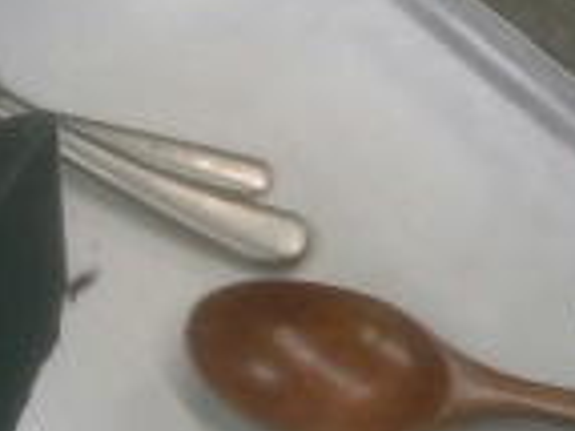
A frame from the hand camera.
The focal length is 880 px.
Distance of the surface at (464,151) relative to the surface at (488,263) (millimeters)?
Answer: 39
Estimate depth: the surface at (472,171). In millimeters, please.
Answer: 266
How far into the scene is the surface at (464,151), counting from the camera (millimeters)?
Answer: 270
how far away is the surface at (275,356) from the camera in this shot
In millimeters, please.
Answer: 214
How far is the surface at (219,231) from where the picture was taken (millimeters)?
Answer: 252
Work out how far the surface at (488,263) is from the camera's viewpoint. In millimeters, please.
Answer: 249
Tell me the distance between the camera and the surface at (355,26). In millimeters, please.
Answer: 300
